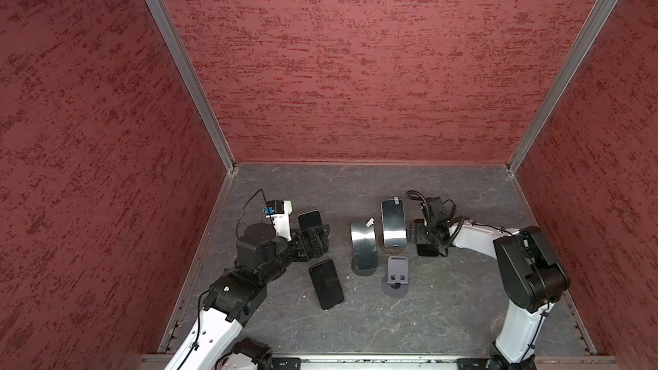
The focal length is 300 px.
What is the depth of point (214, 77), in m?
0.97
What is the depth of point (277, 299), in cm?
88.2
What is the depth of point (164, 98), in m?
0.85
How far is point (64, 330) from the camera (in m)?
0.57
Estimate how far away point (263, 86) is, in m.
0.99
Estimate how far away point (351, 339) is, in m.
0.81
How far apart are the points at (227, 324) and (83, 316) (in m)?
0.37
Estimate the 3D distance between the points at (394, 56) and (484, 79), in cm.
31.1
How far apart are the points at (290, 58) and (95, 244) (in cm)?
69.0
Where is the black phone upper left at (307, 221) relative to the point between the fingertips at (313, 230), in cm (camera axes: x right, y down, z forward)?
-4.5, -0.5, 17.1
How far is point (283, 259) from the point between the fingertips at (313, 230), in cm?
14.3
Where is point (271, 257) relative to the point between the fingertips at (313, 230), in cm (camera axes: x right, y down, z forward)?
-5.3, 3.0, -17.7
